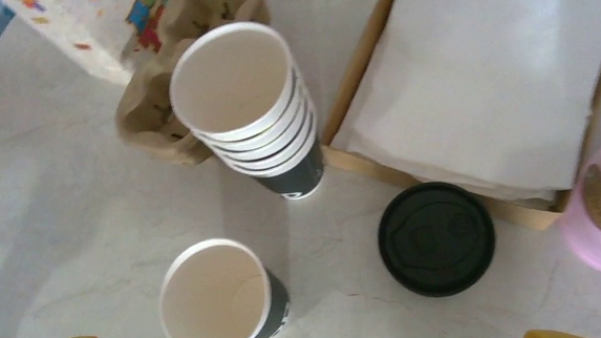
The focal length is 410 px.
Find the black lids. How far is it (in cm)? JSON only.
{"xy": [436, 238], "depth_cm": 30.9}
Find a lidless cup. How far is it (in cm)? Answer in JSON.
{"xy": [216, 298], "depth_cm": 38.5}
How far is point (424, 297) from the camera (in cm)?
37.2
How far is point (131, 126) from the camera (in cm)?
42.4
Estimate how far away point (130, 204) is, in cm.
48.1
